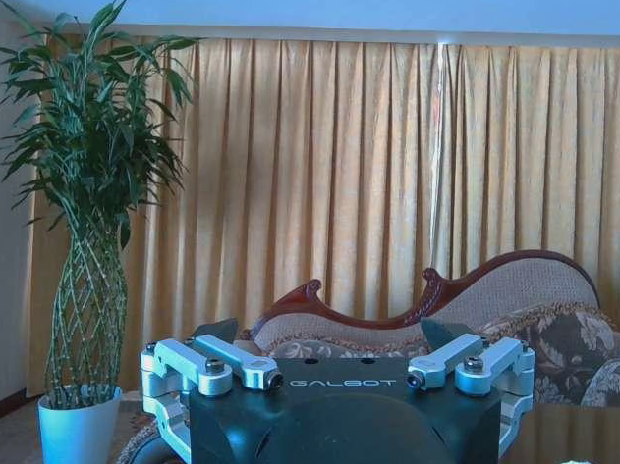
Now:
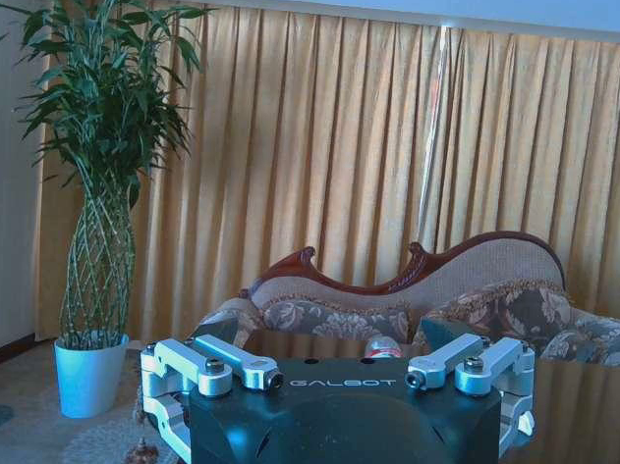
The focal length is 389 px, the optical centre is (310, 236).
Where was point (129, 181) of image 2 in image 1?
[119, 220]
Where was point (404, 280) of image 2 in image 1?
[420, 310]
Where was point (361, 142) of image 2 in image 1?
[363, 166]
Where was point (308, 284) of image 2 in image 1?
[315, 321]
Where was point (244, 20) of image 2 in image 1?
[236, 50]
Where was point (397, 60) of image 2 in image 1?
[395, 80]
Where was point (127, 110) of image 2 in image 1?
[113, 145]
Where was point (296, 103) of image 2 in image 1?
[293, 130]
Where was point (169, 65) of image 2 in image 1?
[161, 99]
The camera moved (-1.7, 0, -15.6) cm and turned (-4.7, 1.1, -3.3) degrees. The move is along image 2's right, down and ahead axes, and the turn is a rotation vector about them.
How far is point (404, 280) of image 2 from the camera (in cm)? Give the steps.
Match in image 1: (420, 310)
Lens distortion: small
Without the rotation = (420, 310) rotated by (4.7, -1.1, 3.3) degrees = (407, 283)
Shift in x = 407 - 404 = 3 px, too small to triangulate
Estimated depth ≈ 203.9 cm
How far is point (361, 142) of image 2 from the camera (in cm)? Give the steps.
Match in image 1: (363, 166)
Lens distortion: small
Without the rotation = (363, 166) rotated by (4.7, -1.1, 3.3) degrees = (361, 136)
Shift in y = 136 - 142 = -6 px, too small to triangulate
Estimated depth ≈ 254.6 cm
